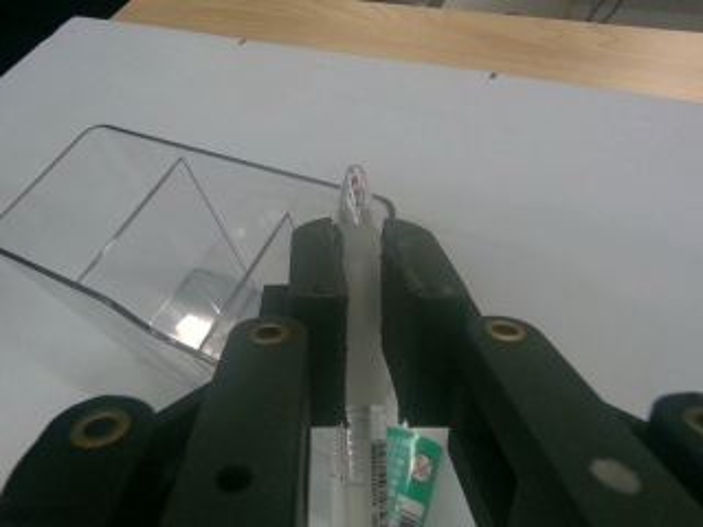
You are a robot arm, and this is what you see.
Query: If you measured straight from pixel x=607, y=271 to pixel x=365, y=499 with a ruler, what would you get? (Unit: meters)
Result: 0.185 meters
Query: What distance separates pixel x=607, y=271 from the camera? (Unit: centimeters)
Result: 23.3 centimeters
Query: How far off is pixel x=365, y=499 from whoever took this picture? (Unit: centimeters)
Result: 9.6 centimeters
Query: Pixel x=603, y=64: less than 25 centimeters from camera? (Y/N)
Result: N
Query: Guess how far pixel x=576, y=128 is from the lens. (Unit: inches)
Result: 11.3 inches
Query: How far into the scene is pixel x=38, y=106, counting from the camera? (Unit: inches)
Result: 14.8 inches
